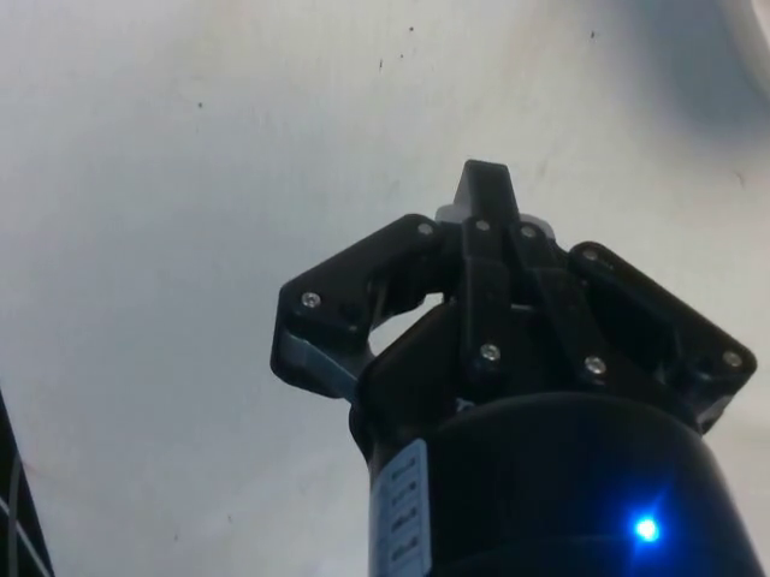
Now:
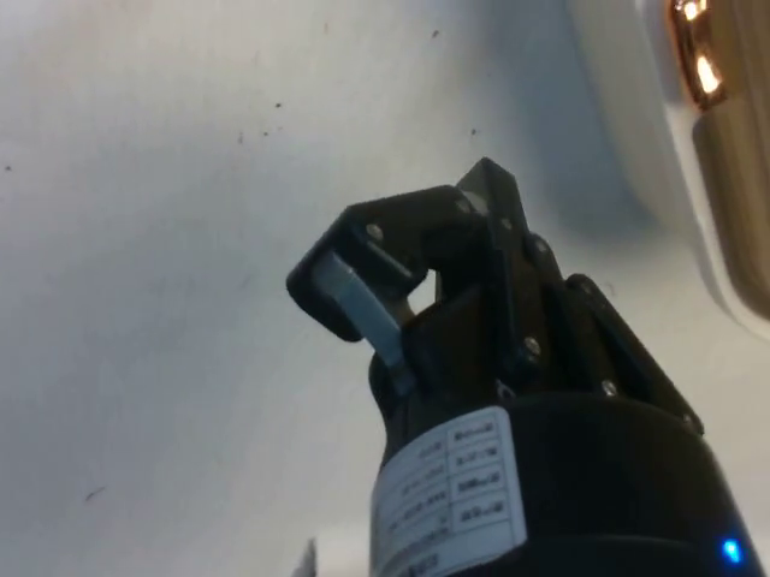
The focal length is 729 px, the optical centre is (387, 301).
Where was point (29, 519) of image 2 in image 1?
[232, 393]
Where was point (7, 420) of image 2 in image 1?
[211, 311]
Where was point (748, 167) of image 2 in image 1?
out of view
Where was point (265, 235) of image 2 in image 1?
[404, 147]
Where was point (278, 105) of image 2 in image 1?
[411, 28]
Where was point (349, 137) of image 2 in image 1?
[474, 52]
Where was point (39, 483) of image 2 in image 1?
[237, 363]
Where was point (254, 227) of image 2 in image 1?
[395, 141]
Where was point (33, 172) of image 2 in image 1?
[218, 107]
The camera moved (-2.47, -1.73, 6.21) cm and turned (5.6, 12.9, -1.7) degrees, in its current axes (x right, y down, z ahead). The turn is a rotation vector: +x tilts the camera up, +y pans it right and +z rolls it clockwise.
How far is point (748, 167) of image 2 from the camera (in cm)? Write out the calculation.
In image 1: out of view, so can't triangulate
Depth ≈ 27.1 cm
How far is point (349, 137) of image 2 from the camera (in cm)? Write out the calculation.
In image 1: (474, 52)
Lens distortion: small
Without the rotation = (474, 52) rotated by (-5.6, -12.9, 1.7) degrees = (315, 130)
Shift in x = 315 - 349 = -34 px
Pixels from centre = 315 - 387 = -72 px
Depth = (focal length * move right - pixels from centre * move ahead) / shift = (729 * (-2.47) - (-72) * 6.21) / (-34) = (-1800.63 - (-447.12)) / (-34) = -1353.51 / (-34) = 39.8 cm
